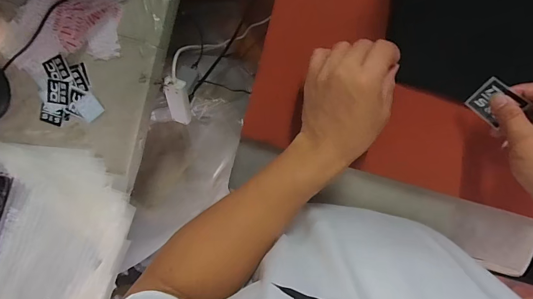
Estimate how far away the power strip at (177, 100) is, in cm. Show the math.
Opposite edges: (175, 77), (184, 124)
Physical size: about 9.7 cm
Size in pixels = sqrt((184 - 175)^2 + (124 - 77)^2) = 48 px
Focal length: about 330 px
Distance from the camera = focal length * physical size / size in pixels = 330 * 9.7 / 48 = 66.7 cm
